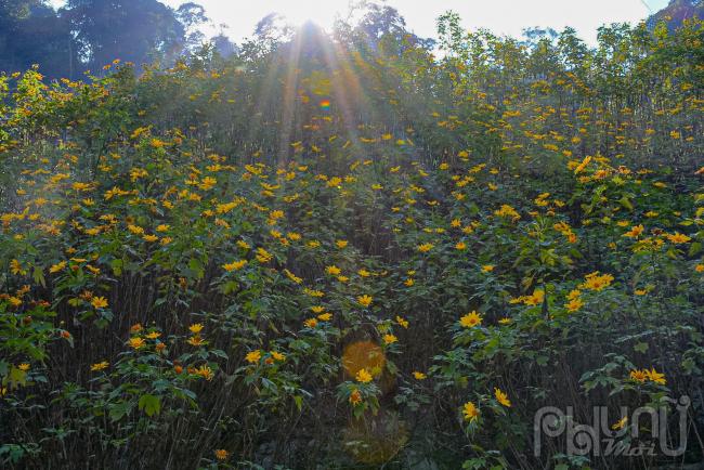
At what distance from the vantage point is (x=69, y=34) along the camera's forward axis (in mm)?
28500

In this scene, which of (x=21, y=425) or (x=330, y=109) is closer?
(x=21, y=425)

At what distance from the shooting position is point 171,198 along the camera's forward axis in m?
3.81

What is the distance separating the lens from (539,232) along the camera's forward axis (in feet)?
9.96

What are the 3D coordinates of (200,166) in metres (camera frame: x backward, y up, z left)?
(-4.79, 0.54, 1.20)

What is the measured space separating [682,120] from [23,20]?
28913mm

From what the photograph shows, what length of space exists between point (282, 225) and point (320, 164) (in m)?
1.62

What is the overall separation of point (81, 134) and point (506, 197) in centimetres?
365

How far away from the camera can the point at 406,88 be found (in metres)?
7.04

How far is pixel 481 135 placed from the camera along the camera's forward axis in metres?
5.94

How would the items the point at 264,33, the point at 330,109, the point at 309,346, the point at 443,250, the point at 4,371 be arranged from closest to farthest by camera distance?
the point at 4,371 → the point at 309,346 → the point at 443,250 → the point at 330,109 → the point at 264,33

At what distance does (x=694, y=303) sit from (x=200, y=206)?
2.82 meters

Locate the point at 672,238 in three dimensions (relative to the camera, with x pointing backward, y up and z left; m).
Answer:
(-3.00, -0.02, -1.59)

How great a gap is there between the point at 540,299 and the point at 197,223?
5.71 ft

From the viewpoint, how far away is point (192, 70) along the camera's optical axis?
23.7 ft

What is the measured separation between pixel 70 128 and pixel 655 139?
595 cm

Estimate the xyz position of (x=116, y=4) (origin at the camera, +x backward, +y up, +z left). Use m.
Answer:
(-30.28, 11.53, 11.80)

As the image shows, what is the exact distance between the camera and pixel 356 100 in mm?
6562

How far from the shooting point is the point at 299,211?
4316mm

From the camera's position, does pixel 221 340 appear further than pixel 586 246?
No

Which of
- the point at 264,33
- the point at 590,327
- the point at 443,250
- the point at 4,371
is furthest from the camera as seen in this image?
the point at 264,33

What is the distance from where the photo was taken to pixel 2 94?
248 inches
